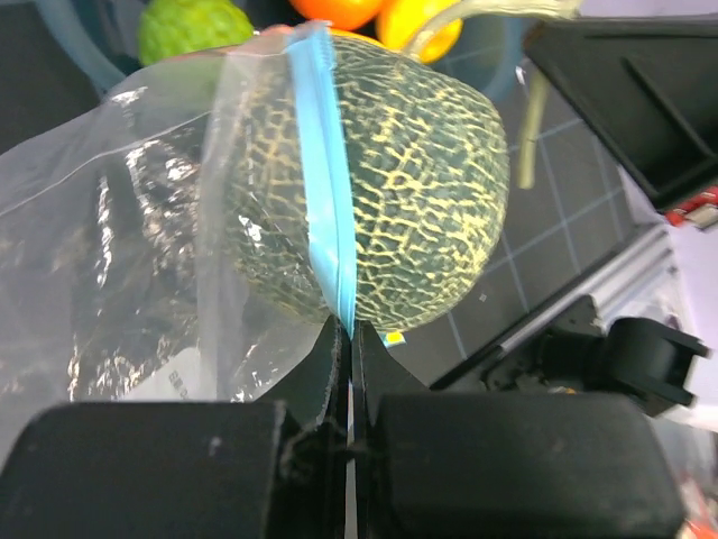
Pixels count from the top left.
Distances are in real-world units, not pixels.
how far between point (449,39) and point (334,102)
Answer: Around 31.4 centimeters, point to point.
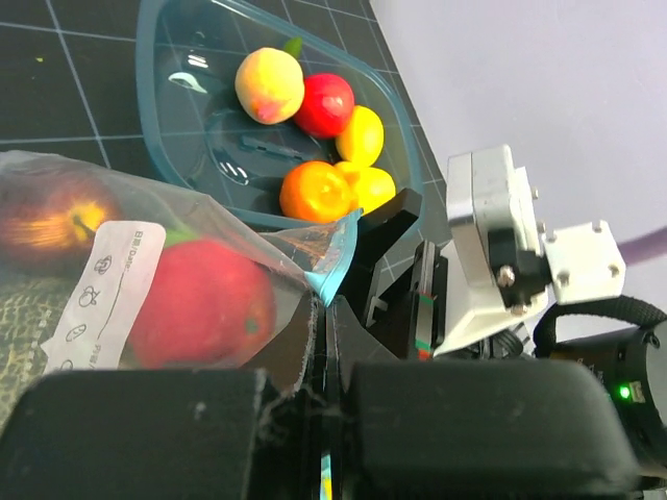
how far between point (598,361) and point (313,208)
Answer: Around 31.6 centimeters, point to point.
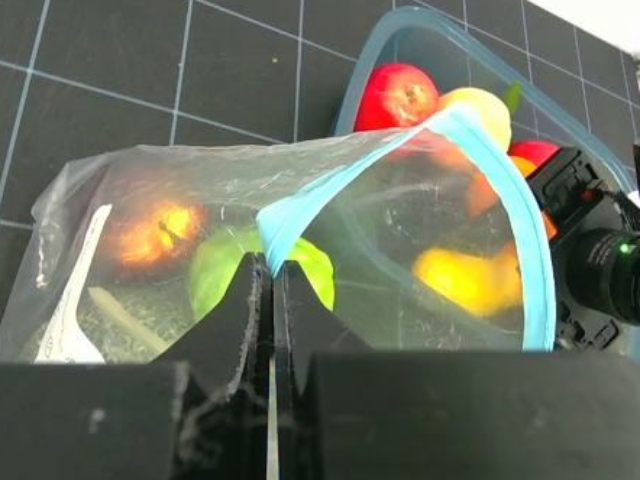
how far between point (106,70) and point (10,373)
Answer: Around 40.8 centimeters, point to point.
